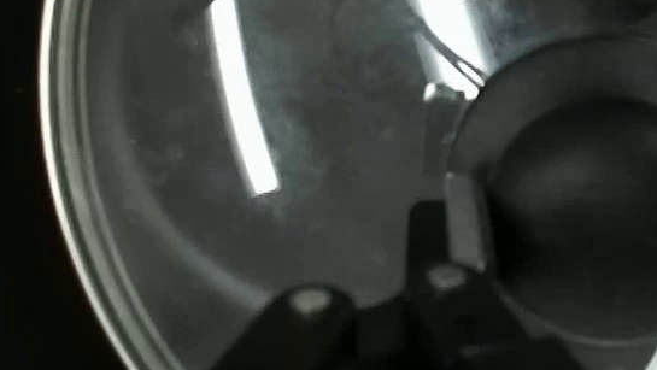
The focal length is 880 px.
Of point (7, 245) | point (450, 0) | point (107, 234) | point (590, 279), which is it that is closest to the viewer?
point (590, 279)

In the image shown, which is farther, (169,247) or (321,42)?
(169,247)

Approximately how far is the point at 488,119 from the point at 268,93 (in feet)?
0.254

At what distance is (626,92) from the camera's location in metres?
0.160

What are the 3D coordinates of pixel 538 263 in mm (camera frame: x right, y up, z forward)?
(38, -14, 157)

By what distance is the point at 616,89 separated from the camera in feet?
0.528

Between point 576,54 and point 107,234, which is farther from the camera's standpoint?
point 107,234

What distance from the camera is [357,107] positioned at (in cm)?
22.9

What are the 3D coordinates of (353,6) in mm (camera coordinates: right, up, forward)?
(7, 45, 222)

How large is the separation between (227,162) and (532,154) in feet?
0.343

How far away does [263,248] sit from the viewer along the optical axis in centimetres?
24.7

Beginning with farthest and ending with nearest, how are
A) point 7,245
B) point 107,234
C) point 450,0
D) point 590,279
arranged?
point 7,245 > point 107,234 > point 450,0 > point 590,279

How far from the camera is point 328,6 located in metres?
0.224

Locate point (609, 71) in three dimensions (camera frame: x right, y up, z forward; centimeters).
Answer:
(5.4, 2.2, 16.4)

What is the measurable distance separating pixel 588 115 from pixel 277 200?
0.105 meters

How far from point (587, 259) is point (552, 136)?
2.3 cm

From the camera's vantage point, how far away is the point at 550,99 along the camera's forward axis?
6.45 inches

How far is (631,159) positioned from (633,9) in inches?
3.00

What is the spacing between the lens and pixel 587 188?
0.500 ft

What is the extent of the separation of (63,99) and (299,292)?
0.439ft

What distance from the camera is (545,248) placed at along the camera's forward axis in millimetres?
156

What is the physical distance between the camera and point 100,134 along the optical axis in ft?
0.795
